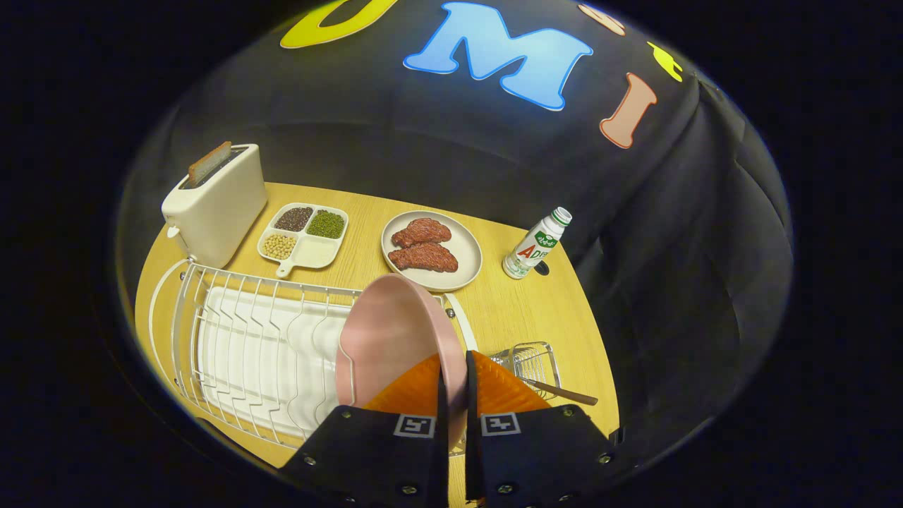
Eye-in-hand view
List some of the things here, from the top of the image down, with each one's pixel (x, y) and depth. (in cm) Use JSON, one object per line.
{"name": "raw meat patty", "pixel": [422, 230], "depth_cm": 45.4}
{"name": "white bottle", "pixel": [545, 234], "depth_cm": 38.8}
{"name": "white divided plate", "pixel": [463, 245], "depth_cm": 48.4}
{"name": "white divided plate", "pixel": [314, 252], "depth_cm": 33.9}
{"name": "raw meat patty", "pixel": [434, 257], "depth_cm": 42.4}

